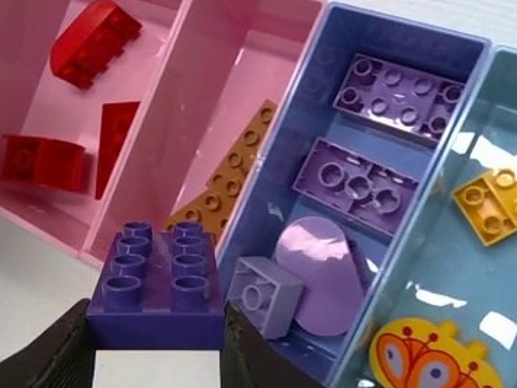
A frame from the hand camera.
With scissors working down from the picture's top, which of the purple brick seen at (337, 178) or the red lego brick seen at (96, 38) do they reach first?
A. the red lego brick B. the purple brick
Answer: A
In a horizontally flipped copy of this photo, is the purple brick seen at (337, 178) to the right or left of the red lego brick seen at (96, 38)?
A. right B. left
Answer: B
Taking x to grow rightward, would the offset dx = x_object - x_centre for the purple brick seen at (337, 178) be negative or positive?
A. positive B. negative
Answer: A
